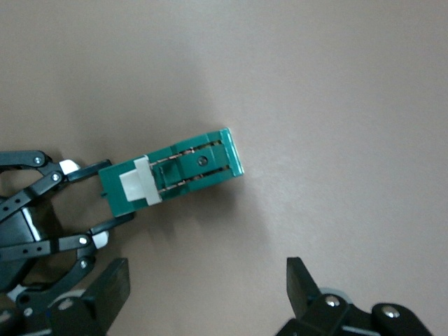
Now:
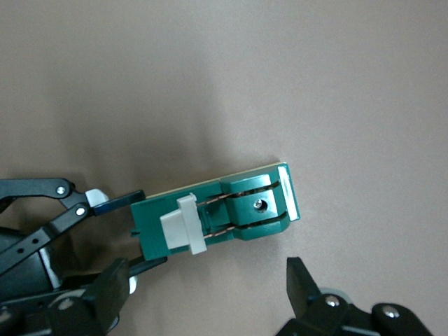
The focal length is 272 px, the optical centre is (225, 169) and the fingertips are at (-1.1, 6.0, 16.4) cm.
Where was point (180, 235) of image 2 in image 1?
[137, 190]
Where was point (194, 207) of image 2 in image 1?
[147, 165]
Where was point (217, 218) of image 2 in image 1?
[171, 177]
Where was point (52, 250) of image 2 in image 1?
[34, 211]
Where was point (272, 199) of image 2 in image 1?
[212, 155]
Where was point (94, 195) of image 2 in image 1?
[67, 165]
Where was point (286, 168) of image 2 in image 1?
[228, 132]
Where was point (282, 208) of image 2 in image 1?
[222, 163]
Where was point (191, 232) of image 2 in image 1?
[146, 187]
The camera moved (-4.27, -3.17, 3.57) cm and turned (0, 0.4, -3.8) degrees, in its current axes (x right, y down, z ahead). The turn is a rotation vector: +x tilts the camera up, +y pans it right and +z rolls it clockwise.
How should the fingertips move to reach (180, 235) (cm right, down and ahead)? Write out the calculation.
In image 1: (137, 190)
Lens distortion: small
With the camera's turn undone = (137, 190) rotated by (0, -0.4, 3.8) degrees = (134, 184)
Shift in y = 184 - 235 = -51 px
Pixels from centre = 184 - 169 = 15 px
Depth = (focal length * move down - pixels from centre * move ahead) / shift = (272 * (-3.17) - 15 * 3.57) / (-51) = (-862.24 - 53.55) / (-51) = -915.79 / (-51) = 18.0 cm
Right of the camera = (x - centre x) * depth / focal length = (180 - 225) * 18.0 / 272 = -3.0 cm
Down from the camera = (y - centre y) * depth / focal length = (235 - 169) * 18.0 / 272 = 4.4 cm
Offset = (right, down, depth) - fingertips = (-3.0, 4.4, 18.0) - (-1.1, 6.0, 16.4) = (-1.9, -1.6, 1.6) cm
Is that point where the fingertips would close? no
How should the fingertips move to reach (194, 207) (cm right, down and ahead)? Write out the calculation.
In image 1: (147, 165)
Lens distortion: small
With the camera's turn undone = (147, 165) rotated by (0, -0.4, 3.8) degrees = (145, 160)
Shift in x = 145 - 194 = -49 px
Pixels from centre = 145 - 225 = -80 px
Depth = (focal length * move right - pixels from centre * move ahead) / shift = (272 * (-4.27) - (-80) * 3.57) / (-49) = (-1161.44 - (-285.6)) / (-49) = -875.84 / (-49) = 17.9 cm
Right of the camera = (x - centre x) * depth / focal length = (194 - 225) * 17.9 / 272 = -2.0 cm
Down from the camera = (y - centre y) * depth / focal length = (207 - 169) * 17.9 / 272 = 2.5 cm
Offset = (right, down, depth) - fingertips = (-2.0, 2.5, 17.9) - (-1.1, 6.0, 16.4) = (-0.9, -3.5, 1.5) cm
Is that point where the fingertips would close? no
